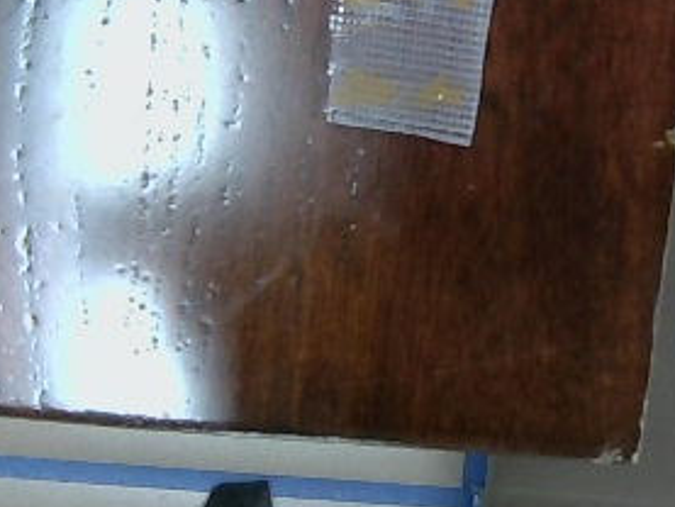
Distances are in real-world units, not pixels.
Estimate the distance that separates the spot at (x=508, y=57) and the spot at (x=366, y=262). 2.1 inches
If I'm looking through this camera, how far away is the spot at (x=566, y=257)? 9.3 inches
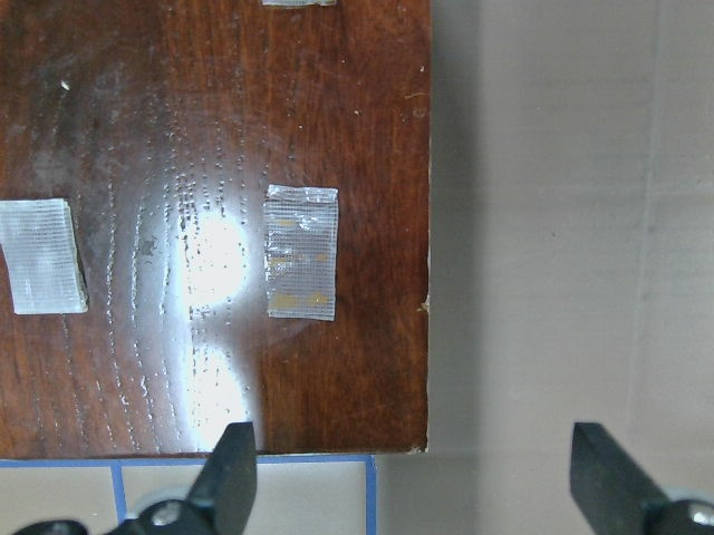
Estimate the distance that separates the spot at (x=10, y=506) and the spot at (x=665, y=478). 24.7 inches
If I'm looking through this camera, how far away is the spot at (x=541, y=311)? 18.0 inches
